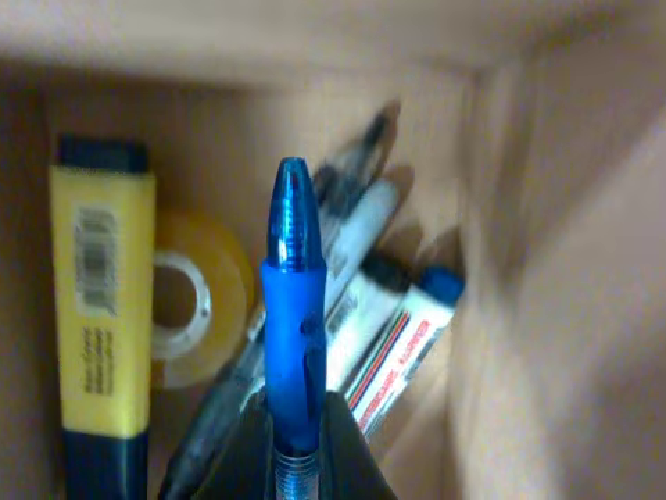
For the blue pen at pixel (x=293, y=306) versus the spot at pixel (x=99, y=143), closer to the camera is the blue pen at pixel (x=293, y=306).
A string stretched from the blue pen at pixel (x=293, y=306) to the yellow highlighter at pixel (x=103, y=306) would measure 0.066 meters.
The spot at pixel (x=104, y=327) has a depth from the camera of 0.116 meters.
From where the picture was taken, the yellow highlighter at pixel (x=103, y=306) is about 0.115 meters away.
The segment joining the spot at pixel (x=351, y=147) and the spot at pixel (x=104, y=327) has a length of 0.088 meters.
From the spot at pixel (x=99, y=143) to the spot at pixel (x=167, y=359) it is 0.066 meters.
